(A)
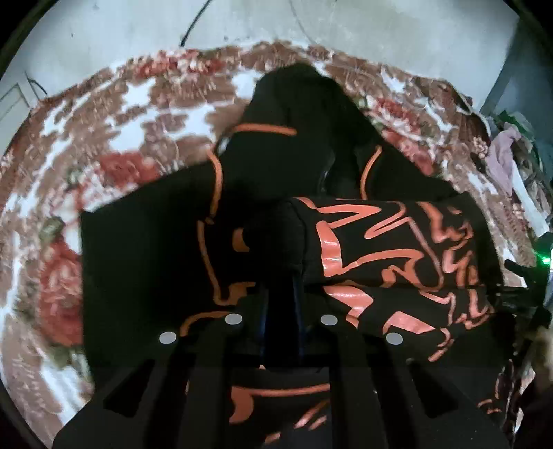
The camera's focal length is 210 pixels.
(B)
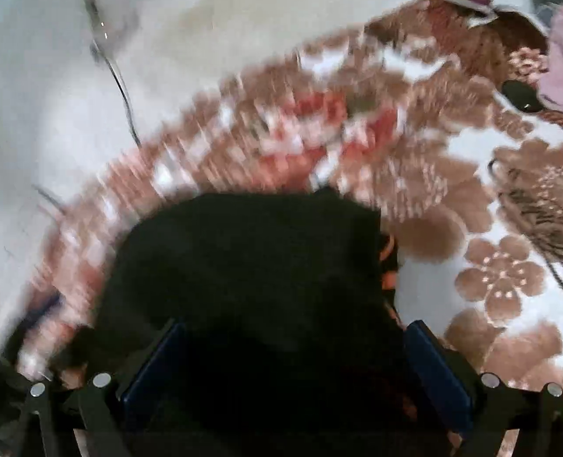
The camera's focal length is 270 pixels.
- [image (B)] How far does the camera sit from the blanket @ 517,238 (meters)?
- 0.183 m.
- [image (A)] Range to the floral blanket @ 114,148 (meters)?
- 0.252 m.
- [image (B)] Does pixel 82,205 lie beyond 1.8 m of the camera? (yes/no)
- No.
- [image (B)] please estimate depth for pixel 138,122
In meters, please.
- 0.768 m.
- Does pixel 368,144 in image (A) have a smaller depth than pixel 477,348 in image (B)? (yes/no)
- No.
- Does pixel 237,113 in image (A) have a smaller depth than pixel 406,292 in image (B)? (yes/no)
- No.
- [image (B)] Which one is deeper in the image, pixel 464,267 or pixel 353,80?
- Pixel 353,80.
